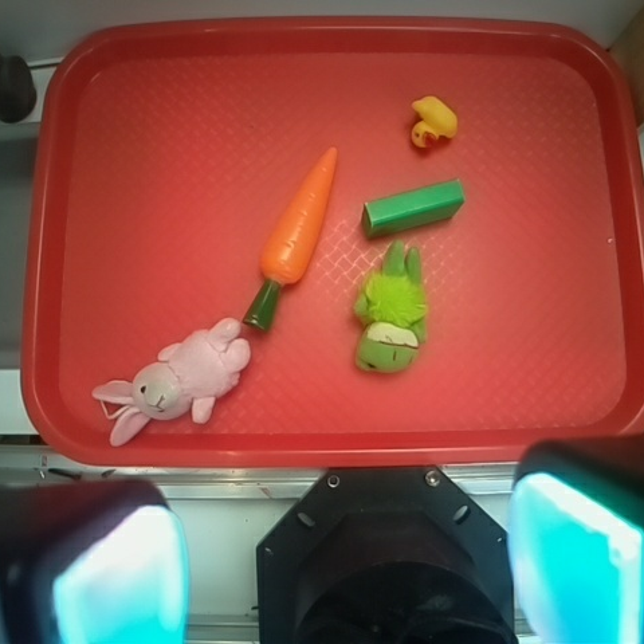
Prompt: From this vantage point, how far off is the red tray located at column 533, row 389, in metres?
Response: Its depth is about 0.30 metres.

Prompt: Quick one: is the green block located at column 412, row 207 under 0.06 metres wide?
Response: yes

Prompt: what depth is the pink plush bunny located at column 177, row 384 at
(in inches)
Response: It's about 11 inches away.

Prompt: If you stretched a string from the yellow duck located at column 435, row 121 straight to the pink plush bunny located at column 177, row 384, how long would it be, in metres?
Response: approx 0.24 metres

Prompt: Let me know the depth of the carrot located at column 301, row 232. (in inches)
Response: Roughly 11 inches from the viewpoint.

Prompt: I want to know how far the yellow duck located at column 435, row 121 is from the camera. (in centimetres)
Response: The yellow duck located at column 435, row 121 sits about 30 centimetres away.

